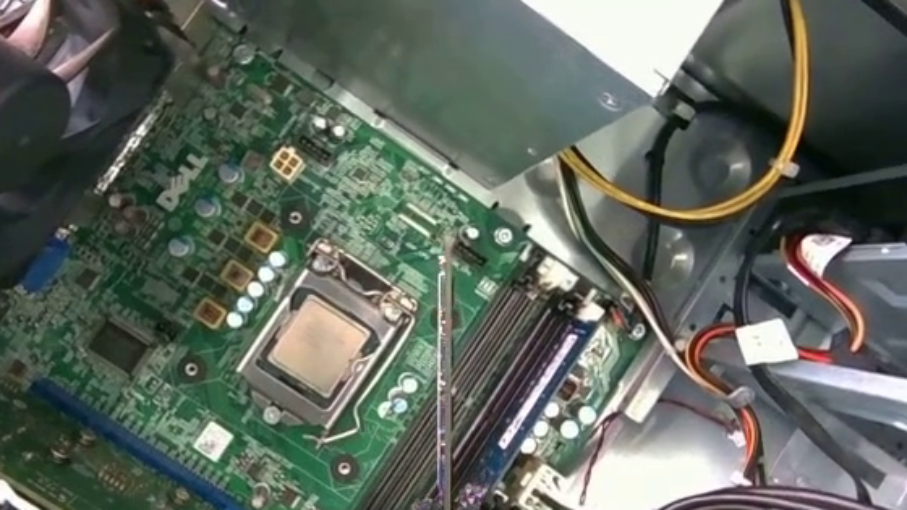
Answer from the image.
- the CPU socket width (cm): 4.9
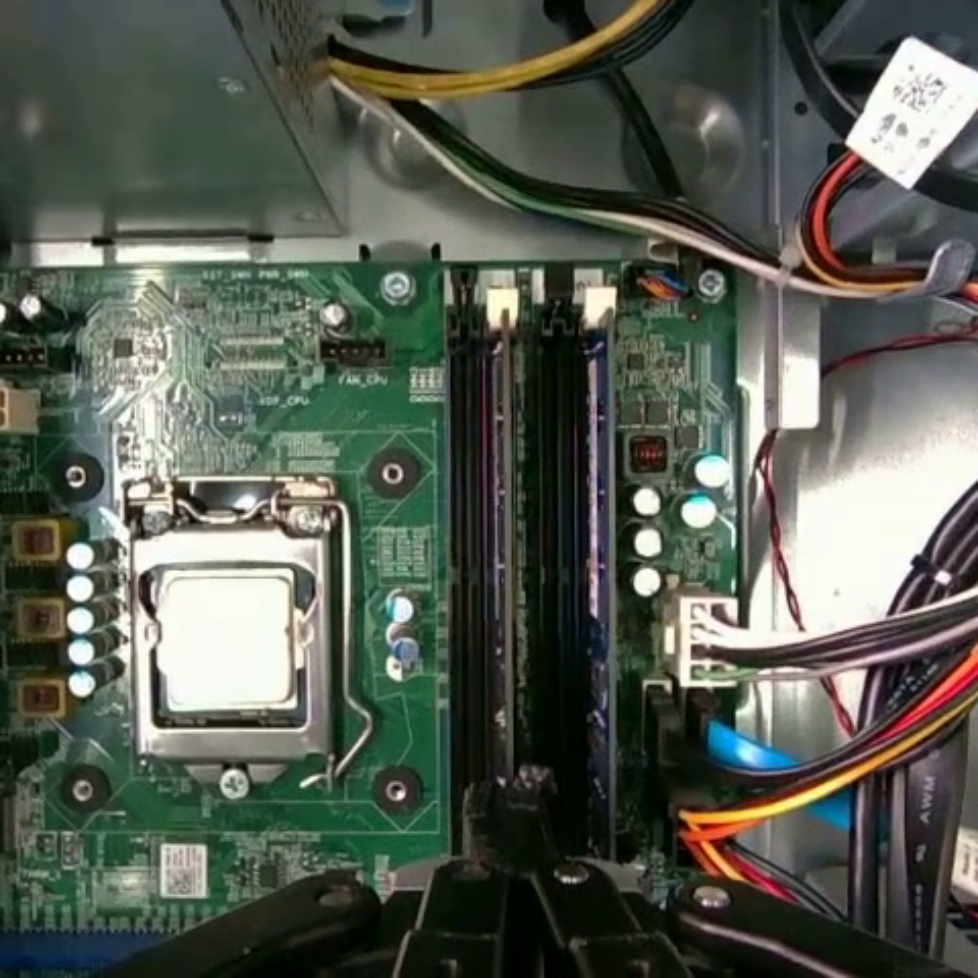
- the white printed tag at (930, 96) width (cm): 1.3
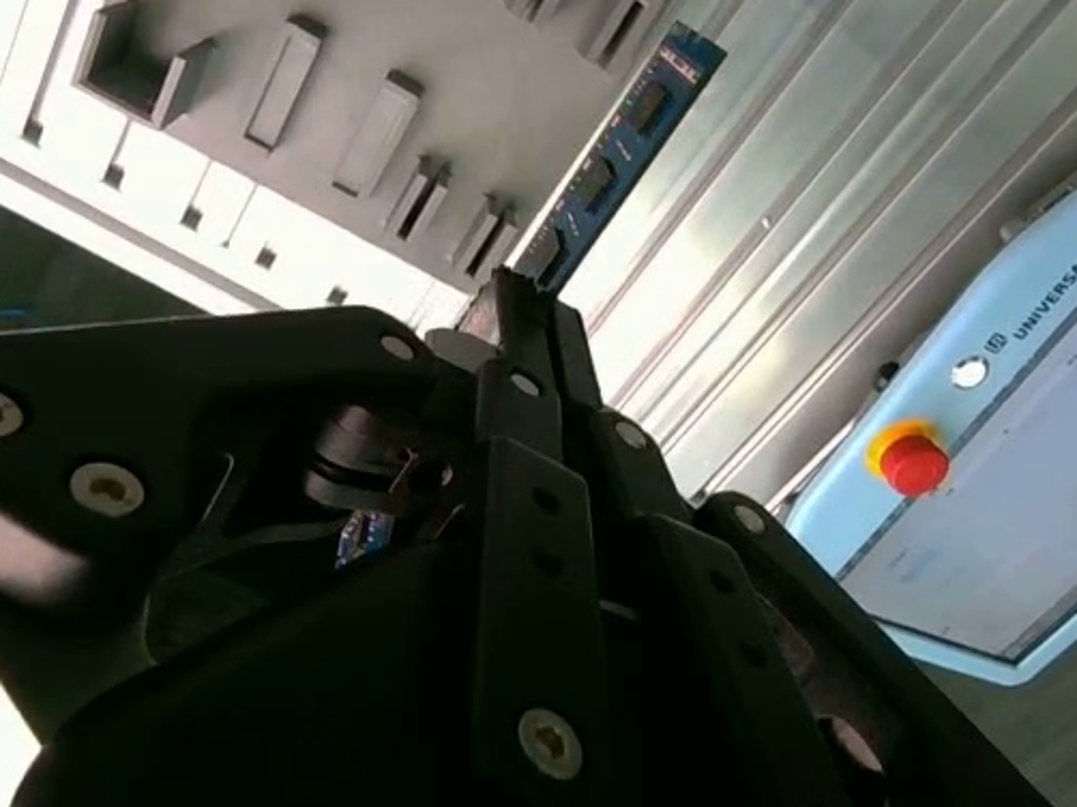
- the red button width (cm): 3.0
